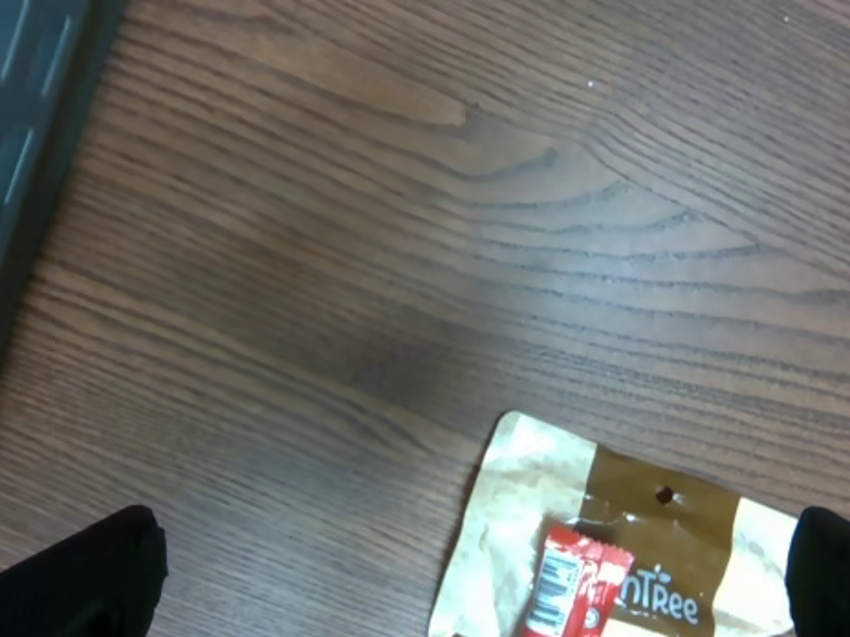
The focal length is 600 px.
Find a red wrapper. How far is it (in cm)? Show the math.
Pixel: (585, 566)
Edge pixels: (535, 590), (605, 618)
Apparent size = √((605 - 535)² + (618 - 590)²) = 75 px
Real size ≈ 2.9 cm
Distance = focal length · real size / apparent size = 600 · 2.9 / 75 = 23.2 cm
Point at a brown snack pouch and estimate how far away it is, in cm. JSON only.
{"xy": [708, 539], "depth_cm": 25.1}
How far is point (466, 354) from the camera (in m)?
0.247
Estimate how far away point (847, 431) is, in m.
0.259
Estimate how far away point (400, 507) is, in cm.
25.6
